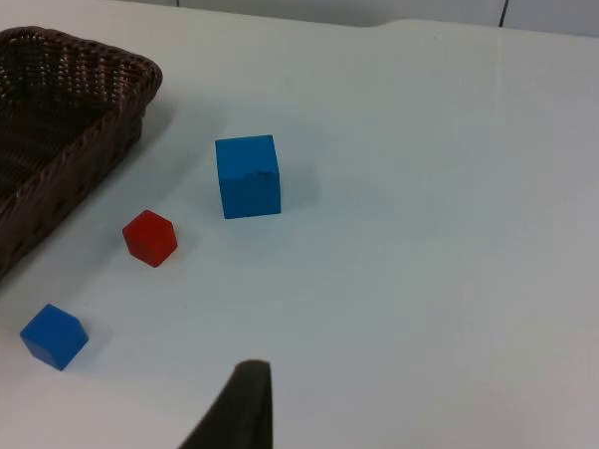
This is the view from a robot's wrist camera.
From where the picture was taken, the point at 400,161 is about 56.7 cm away.
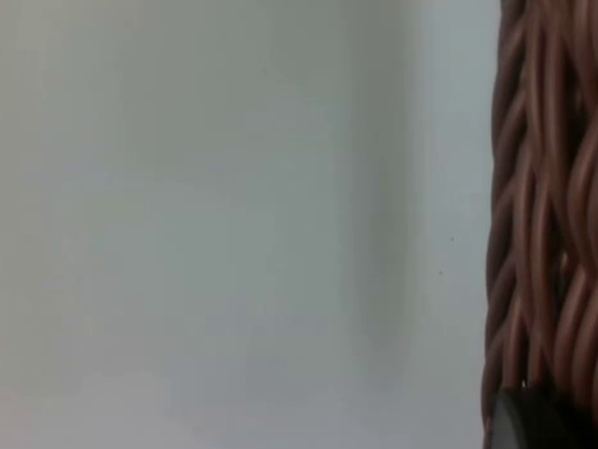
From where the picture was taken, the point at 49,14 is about 23.9 cm away.
